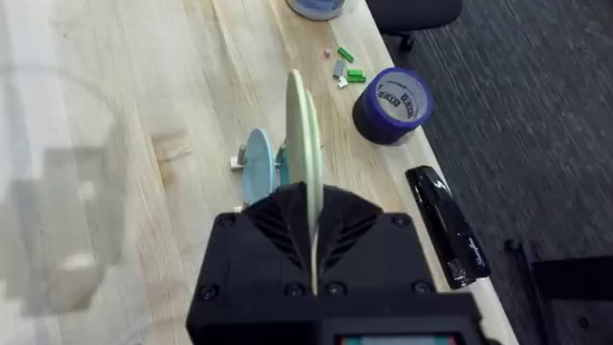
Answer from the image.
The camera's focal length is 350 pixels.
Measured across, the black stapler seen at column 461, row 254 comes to 5.8 centimetres.
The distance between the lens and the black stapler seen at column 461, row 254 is 47.2 centimetres.
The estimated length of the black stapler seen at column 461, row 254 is 17.0 centimetres.
